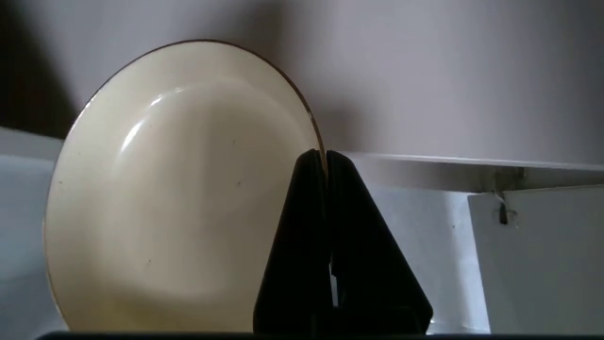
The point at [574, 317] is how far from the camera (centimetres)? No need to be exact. It's 26cm away.
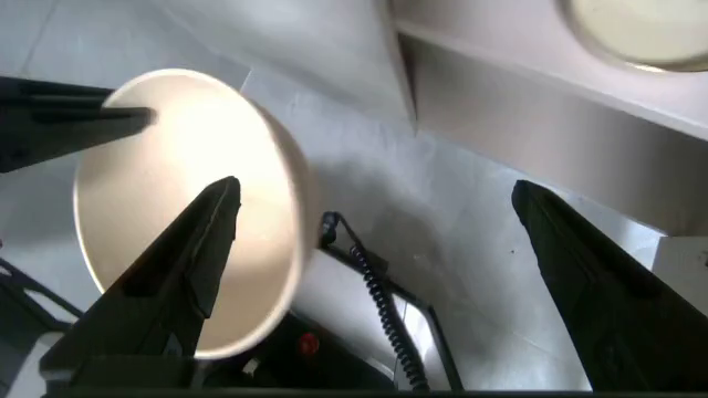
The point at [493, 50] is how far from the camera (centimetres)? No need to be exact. It's 30cm away.
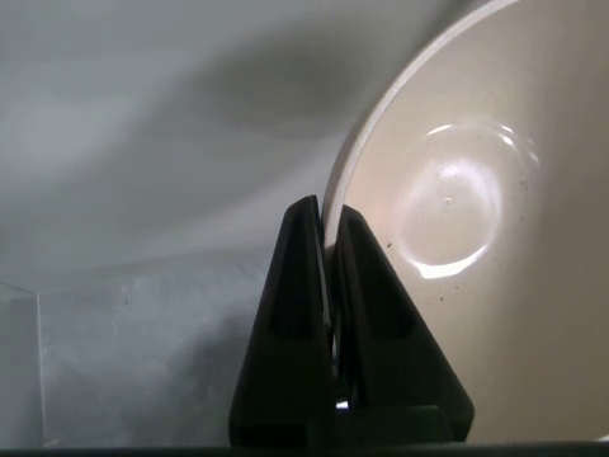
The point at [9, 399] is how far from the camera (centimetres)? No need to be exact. It's 51cm away.
